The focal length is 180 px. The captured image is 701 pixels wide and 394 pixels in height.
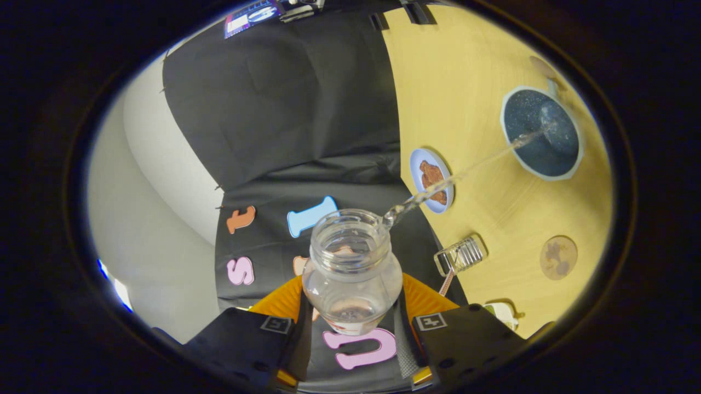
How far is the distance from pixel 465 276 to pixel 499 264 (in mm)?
184

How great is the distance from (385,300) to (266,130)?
1194mm

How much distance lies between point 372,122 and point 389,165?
32.8cm

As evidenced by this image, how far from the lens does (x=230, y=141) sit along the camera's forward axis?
0.966 metres

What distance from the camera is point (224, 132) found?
2.906 feet

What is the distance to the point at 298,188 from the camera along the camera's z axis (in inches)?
42.69

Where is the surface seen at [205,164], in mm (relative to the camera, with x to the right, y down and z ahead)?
(-1307, -391, 1124)

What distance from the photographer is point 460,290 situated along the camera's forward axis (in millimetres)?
534

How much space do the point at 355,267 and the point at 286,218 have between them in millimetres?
979

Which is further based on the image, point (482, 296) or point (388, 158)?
point (388, 158)

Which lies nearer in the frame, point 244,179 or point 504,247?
point 504,247

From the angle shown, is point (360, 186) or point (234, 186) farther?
point (234, 186)

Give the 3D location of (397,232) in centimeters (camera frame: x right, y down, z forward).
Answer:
(18.1, 14.1, 74.7)

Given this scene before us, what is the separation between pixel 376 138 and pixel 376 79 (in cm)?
45.2

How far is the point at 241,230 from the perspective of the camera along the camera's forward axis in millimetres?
1046

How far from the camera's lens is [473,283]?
0.357 m

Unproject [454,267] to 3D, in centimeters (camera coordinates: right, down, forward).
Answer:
(19.4, 14.4, 29.5)

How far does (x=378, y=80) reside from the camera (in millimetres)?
725

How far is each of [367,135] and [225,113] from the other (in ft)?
3.110

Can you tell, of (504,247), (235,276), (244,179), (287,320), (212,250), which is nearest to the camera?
(287,320)

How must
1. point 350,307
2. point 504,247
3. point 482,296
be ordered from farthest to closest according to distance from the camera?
point 482,296 → point 504,247 → point 350,307

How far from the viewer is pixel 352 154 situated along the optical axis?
1.135m

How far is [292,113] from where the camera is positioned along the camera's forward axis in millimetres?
871
